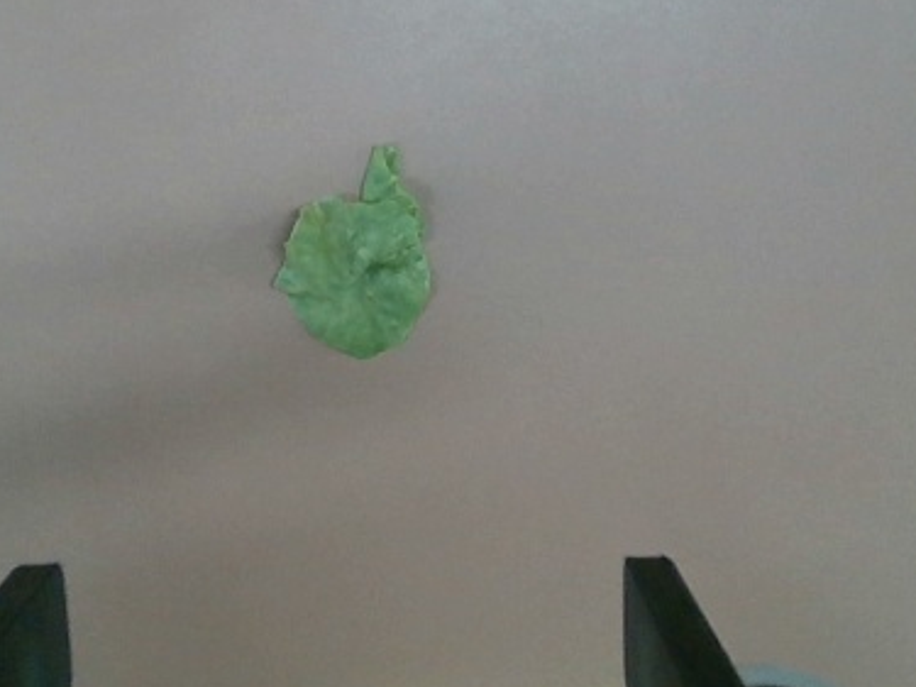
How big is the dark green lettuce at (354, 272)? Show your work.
Actual span: about 10.4 cm
Opposite edges: (299, 318), (422, 217)
Span in pixels = sqrt((422 - 299)^2 + (318 - 217)^2) = 159 px
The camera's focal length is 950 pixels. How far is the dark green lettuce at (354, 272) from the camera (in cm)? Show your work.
Distance from the camera = focal length * actual span / span in pixels = 950 * 10.4 / 159 = 62.1 cm
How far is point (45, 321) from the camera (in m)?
0.623
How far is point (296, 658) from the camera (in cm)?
66.4
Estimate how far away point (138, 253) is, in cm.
61.6
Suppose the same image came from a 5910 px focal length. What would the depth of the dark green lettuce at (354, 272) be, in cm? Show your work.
Distance from the camera = focal length * actual span / span in pixels = 5910 * 10.4 / 159 = 386.6 cm
